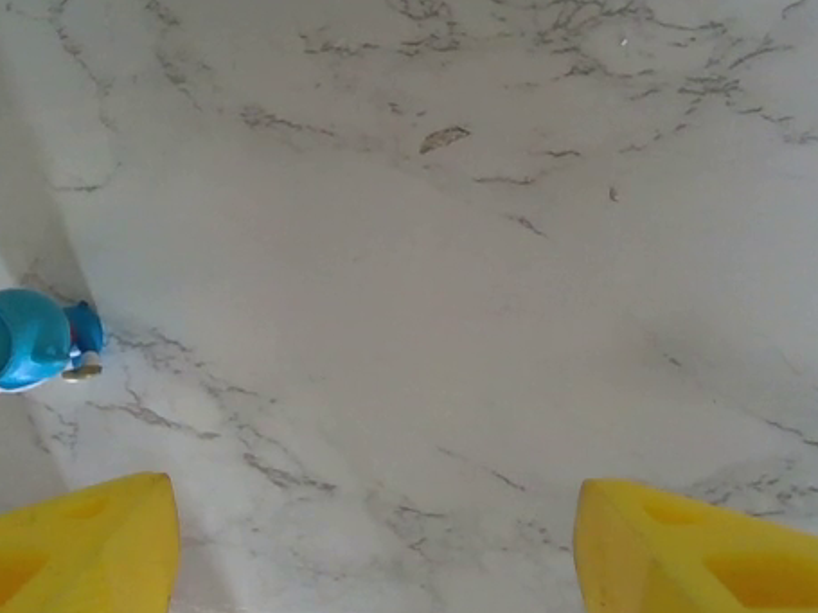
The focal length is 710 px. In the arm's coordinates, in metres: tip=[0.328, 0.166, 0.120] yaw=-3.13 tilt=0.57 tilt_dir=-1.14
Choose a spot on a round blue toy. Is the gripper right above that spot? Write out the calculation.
Round blue toy: at (15, 340)
Going straight down, the gripper lands at: (476, 400)
Error right in the image ~ -0.114 m
Error up in the image ~ 0.017 m
Image right, in the arm's axes = (cos(yaw), sin(yaw)) = (cos(-3.13), sin(-3.13)) = (-1.000, -0.012)
Image up, in the arm's axes = (-sin(yaw), cos(yaw)) = (0.012, -1.000)
Move = error right * image right + error up * image up = -0.114 * (-1.000, -0.012) + 0.017 * (0.012, -1.000) = (0.114, -0.016) m
New position = tip + move = (0.328, 0.166) + (0.114, -0.016) = (0.442, 0.150) m
Distance to move = sqrt(0.114**2 + (-0.016)**2) = 0.115 m
Lined up (within 0.02 m)? 0.115 >= 0.02, so no
